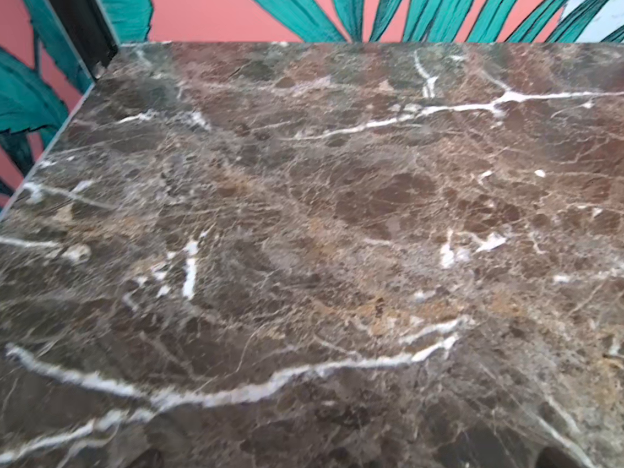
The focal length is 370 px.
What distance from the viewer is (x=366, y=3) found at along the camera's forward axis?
0.368m

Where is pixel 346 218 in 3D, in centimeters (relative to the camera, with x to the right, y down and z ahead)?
(2.3, -0.8, 23.0)

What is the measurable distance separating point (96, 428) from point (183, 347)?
46mm

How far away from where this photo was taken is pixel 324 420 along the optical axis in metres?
0.161

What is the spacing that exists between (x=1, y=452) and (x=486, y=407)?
0.696 feet

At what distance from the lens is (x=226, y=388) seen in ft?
0.574

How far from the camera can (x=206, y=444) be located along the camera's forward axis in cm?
16.1

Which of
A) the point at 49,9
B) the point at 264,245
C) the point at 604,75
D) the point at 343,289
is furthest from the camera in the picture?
the point at 49,9

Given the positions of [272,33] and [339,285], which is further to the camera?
[272,33]

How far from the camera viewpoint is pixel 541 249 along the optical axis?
203mm

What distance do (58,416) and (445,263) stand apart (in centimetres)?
20.2

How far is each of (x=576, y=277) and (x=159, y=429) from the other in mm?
223

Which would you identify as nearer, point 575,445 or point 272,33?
point 575,445

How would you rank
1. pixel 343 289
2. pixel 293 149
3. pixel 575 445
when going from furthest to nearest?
pixel 293 149 → pixel 343 289 → pixel 575 445

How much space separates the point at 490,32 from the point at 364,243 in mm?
295

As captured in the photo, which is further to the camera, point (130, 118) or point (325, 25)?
point (325, 25)

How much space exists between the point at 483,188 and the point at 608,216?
7.7 cm

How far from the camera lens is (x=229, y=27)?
39.2cm

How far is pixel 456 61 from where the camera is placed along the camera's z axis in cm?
32.7

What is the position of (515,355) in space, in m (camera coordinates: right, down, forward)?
(0.100, 0.056, 0.169)

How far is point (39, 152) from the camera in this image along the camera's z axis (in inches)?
13.54

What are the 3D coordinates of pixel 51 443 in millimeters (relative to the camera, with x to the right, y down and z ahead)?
(-112, 86, 169)

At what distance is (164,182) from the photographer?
0.265 m
